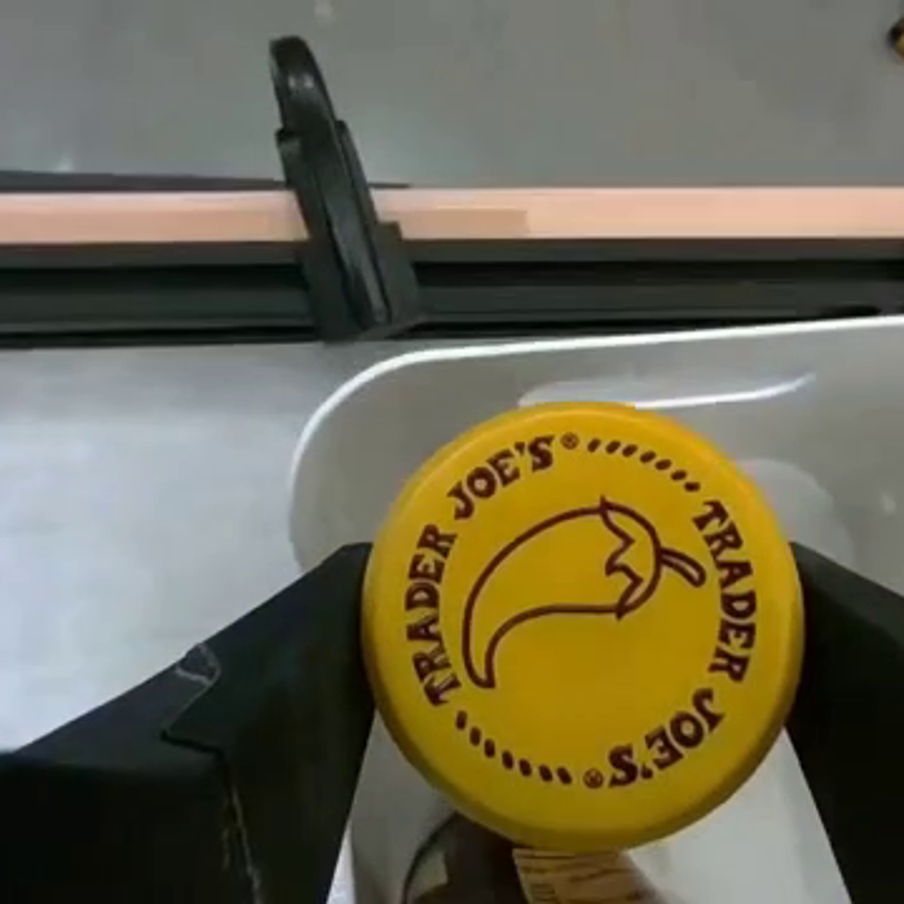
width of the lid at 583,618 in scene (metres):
0.046
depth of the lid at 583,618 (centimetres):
8.5
